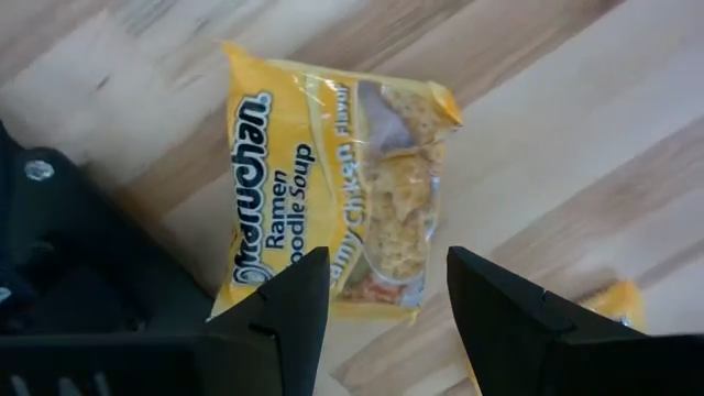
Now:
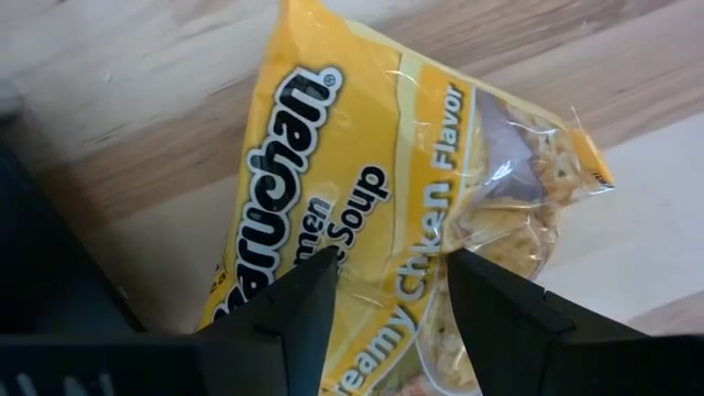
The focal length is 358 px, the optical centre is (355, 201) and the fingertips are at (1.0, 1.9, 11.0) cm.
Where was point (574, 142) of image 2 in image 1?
[431, 102]
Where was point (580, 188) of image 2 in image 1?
[439, 131]
